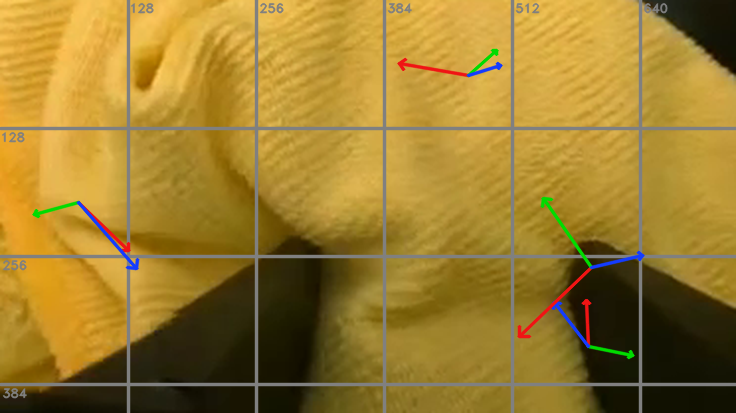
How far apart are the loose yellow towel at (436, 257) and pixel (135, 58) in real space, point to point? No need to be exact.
They're about 55 millimeters apart.

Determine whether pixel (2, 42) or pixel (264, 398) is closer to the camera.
I'd say pixel (264, 398).

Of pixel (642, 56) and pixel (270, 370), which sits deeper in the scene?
I'd go with pixel (642, 56).

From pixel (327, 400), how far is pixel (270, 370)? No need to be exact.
Somewhere around 26 millimeters.

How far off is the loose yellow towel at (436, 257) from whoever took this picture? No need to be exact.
The loose yellow towel at (436, 257) sits about 95 millimeters away.

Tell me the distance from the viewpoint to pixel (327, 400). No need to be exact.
Estimated at 99 millimeters.

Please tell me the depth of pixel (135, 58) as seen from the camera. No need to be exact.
Roughly 98 millimeters.

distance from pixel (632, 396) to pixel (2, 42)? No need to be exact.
Roughly 112 millimeters.

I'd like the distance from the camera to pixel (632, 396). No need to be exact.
88 millimeters or so.

